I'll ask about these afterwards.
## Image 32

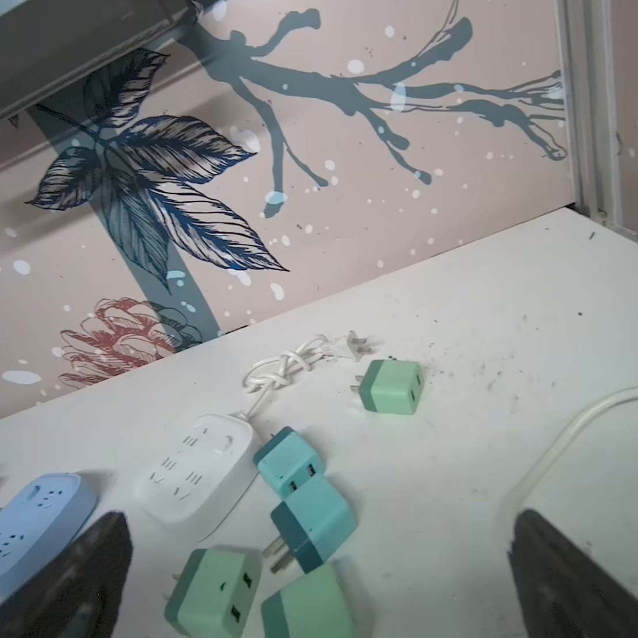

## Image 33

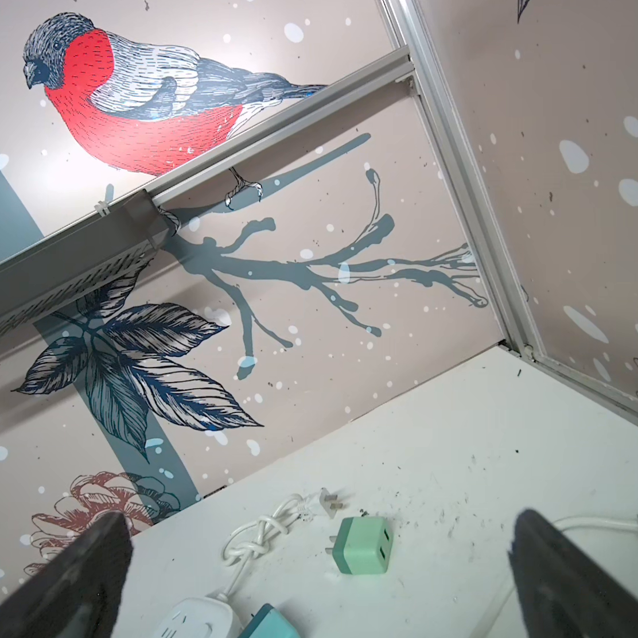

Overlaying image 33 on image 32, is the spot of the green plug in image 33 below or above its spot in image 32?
below
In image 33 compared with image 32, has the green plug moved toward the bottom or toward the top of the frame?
toward the bottom
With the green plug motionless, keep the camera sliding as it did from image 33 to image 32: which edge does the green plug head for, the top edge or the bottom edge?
the top edge
